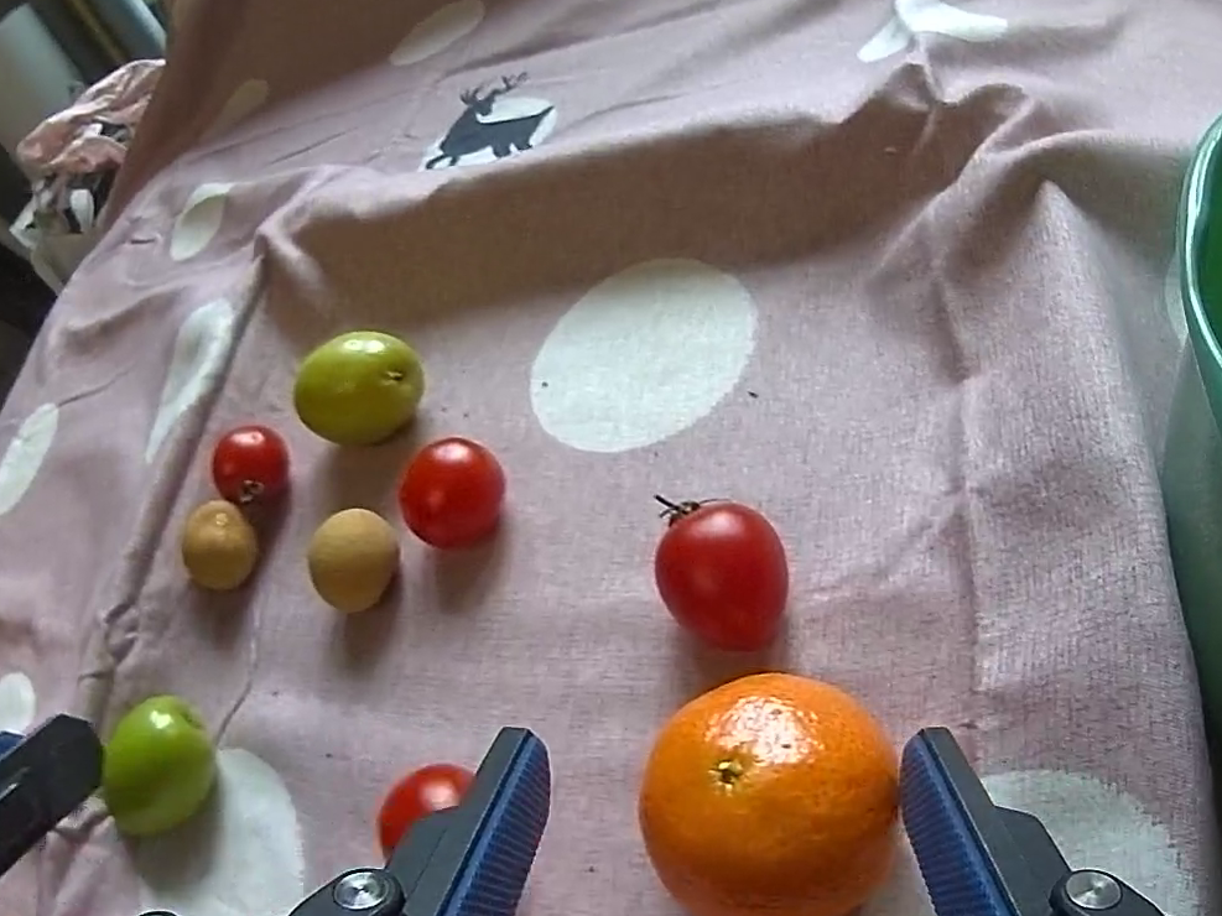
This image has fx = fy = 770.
Jaw opening for the oblong red tomato located at x=722, y=573? I need it in cm. No need to be exact. Spell it out.
Three centimetres.
In three-dimensional space, how far apart are the oblong red tomato located at x=722, y=573 and the small red tomato located at x=249, y=466? I need it in cm. No need to be exact. Spell it out.
Sixteen centimetres.
Who's closer to the camera, the pink spotted cloth located at x=853, y=107 or the large orange located at x=765, y=805?
The large orange.
Find the real distance, not the image one, between the large orange located at x=765, y=805 and the pink spotted cloth located at x=853, y=107. I need it in cm. No need to be exact. Spell it out.
Nineteen centimetres.
